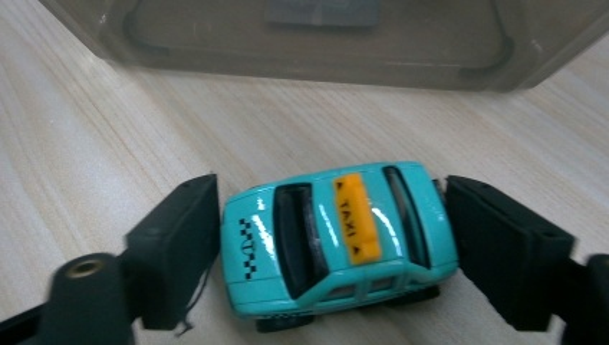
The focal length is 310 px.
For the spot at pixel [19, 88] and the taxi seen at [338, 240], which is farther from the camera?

spot at pixel [19, 88]

